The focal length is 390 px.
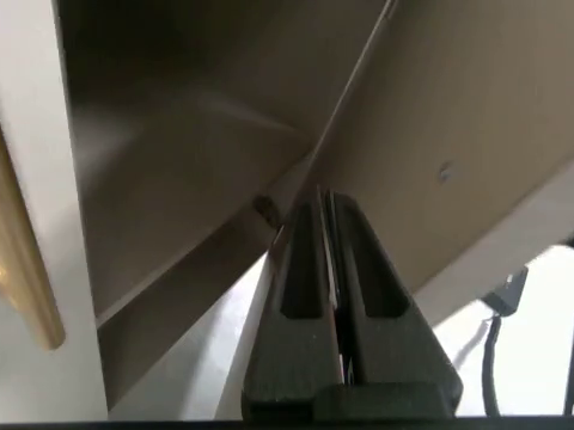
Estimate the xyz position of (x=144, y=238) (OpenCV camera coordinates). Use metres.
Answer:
(-0.134, 0.022, 0.367)

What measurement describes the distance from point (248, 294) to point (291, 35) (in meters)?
0.500

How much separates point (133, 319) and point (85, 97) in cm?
31.6

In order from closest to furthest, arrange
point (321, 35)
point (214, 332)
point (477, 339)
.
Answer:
point (321, 35)
point (214, 332)
point (477, 339)

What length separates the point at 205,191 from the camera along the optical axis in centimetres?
42.7

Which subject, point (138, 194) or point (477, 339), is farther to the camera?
point (477, 339)

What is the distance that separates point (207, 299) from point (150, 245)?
293 mm

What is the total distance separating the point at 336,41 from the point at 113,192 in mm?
301

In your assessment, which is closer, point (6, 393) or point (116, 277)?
point (6, 393)

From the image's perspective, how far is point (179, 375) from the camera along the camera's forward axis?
0.657 m

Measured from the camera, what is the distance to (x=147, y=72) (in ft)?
1.755

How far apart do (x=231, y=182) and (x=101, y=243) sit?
0.157 m

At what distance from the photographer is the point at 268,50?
0.501 metres

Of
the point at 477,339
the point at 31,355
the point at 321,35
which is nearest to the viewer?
the point at 31,355

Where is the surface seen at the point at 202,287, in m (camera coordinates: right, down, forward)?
(-0.139, 0.119, 0.644)

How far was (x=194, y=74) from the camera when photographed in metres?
0.553

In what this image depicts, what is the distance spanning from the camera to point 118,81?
50.3 centimetres

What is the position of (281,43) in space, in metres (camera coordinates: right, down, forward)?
(-0.006, -0.215, 0.487)

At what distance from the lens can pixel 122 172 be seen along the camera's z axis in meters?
0.410

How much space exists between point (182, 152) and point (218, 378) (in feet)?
1.397

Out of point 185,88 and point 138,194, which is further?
point 185,88

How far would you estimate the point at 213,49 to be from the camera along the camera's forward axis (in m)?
0.539

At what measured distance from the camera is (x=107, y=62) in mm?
519
